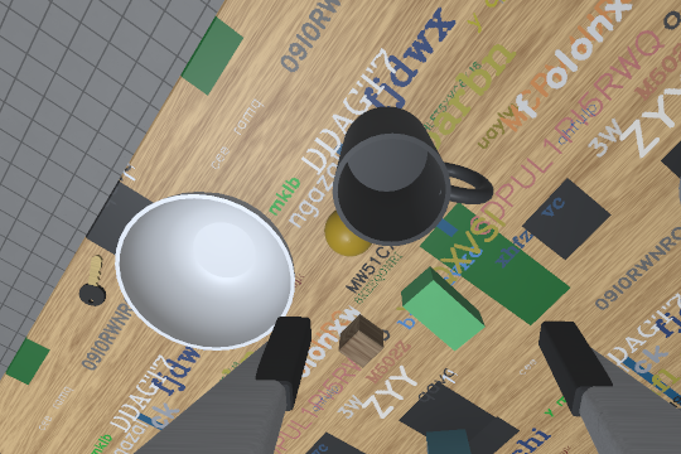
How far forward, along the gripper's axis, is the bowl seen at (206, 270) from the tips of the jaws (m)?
0.244
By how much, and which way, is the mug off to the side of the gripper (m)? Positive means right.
-0.004
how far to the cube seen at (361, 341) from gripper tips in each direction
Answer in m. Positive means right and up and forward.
(-0.034, -0.164, 0.226)
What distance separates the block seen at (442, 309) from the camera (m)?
0.392
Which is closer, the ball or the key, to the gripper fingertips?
ball
